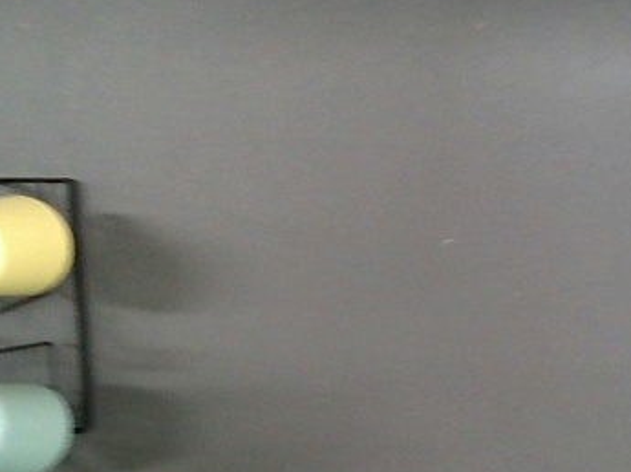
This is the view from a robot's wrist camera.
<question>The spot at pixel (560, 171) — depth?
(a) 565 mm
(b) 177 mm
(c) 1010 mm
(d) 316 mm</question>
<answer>a</answer>
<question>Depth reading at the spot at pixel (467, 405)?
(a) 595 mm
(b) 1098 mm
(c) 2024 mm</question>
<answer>a</answer>
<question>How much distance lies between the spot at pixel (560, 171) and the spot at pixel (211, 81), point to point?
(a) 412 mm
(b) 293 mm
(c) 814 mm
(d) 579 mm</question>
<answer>b</answer>
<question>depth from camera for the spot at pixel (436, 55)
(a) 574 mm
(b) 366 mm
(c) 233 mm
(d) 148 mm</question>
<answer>a</answer>
